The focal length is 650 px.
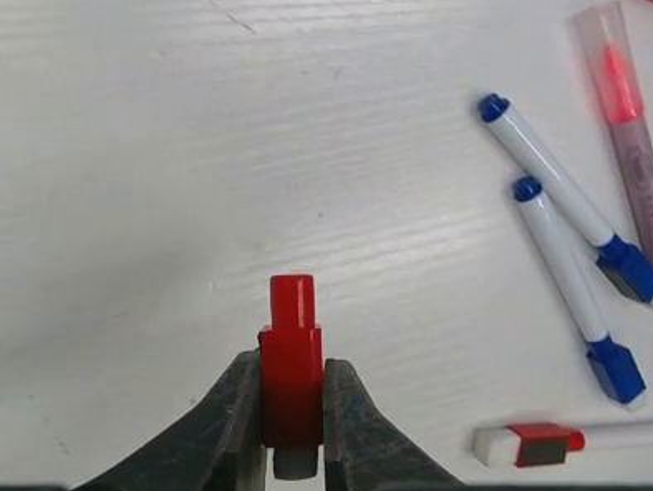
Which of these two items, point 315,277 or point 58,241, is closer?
point 58,241

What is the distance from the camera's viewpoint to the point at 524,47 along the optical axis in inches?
8.44

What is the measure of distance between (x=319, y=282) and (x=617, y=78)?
0.400 feet

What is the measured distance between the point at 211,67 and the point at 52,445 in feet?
0.387

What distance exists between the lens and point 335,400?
108mm

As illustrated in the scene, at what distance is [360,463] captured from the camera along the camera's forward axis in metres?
0.082

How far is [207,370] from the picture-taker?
0.198 meters

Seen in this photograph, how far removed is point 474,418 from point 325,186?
4.26 inches

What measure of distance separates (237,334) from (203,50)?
0.083 metres

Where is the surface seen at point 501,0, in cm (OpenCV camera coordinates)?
(5.4, -7.6, 20.8)

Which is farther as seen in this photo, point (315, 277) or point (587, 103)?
point (587, 103)

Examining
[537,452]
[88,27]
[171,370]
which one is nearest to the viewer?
[88,27]

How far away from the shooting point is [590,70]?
225 mm

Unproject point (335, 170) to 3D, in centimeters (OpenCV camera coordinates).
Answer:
(0.3, -2.3, 20.0)

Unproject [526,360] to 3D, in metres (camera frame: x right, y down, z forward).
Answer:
(0.076, 0.044, 0.243)

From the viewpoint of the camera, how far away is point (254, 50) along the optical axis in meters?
0.184

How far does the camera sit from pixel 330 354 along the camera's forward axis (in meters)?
0.213

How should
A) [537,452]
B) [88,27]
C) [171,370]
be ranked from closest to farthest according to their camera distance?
[88,27] < [171,370] < [537,452]

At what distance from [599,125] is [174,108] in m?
0.147

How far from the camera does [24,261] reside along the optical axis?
6.81 inches

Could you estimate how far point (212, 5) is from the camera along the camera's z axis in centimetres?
17.8

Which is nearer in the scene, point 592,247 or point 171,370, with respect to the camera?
point 171,370

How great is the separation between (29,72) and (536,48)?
0.502 ft
